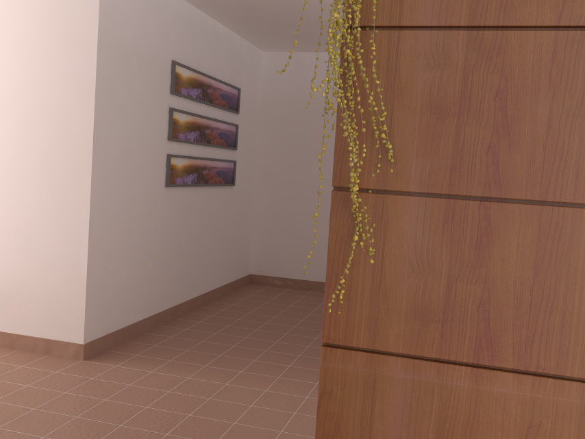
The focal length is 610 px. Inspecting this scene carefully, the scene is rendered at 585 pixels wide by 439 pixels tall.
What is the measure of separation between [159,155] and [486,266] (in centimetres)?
341

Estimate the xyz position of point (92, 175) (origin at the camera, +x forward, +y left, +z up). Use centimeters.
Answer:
(369, 121, 27)

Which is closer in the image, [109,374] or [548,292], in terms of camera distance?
[548,292]

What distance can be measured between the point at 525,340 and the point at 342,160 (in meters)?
0.61

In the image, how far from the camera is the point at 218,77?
5380 mm

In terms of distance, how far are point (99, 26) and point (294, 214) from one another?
3.27 m

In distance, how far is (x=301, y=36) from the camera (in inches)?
221

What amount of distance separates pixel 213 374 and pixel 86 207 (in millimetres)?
1267

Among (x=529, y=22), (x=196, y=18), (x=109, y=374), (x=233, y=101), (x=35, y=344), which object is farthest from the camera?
(x=233, y=101)

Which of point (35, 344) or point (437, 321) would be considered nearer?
point (437, 321)

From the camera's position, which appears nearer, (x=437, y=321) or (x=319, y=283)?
(x=437, y=321)

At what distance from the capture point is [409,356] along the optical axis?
1520mm

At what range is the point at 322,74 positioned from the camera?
6.30 metres

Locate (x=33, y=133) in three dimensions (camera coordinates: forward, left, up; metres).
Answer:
(3.78, 1.61, 0.54)

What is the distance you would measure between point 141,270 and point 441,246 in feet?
10.7

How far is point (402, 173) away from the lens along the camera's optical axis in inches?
58.2

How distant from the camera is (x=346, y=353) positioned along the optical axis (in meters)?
1.54

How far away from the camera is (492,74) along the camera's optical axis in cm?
141

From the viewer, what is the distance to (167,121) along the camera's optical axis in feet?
14.9

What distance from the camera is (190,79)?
484 cm

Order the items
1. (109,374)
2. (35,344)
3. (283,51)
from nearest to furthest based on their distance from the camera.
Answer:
(109,374), (35,344), (283,51)

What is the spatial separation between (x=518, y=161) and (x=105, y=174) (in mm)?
2965

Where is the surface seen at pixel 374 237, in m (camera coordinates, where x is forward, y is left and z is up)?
(1.51, -0.20, -0.05)
